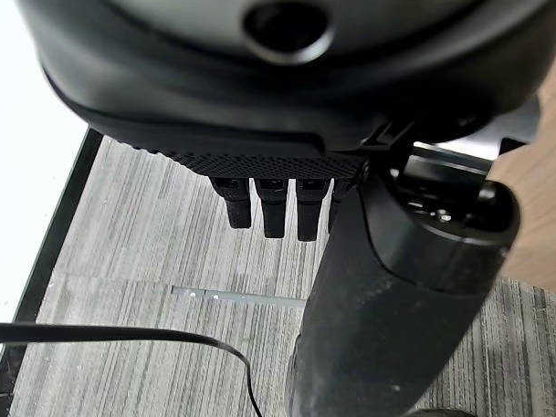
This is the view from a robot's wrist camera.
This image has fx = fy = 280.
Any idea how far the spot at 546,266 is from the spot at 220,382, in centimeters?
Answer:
Roughly 55.9 centimeters in a straight line.
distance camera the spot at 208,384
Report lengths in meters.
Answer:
I'd say 0.511 meters.
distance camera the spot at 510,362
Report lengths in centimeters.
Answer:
Estimated at 40.6 centimeters.
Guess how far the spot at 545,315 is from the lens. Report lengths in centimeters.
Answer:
The depth is 41.8 centimeters.
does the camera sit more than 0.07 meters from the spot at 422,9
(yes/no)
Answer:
no
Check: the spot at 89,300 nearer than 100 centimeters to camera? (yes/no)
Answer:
yes
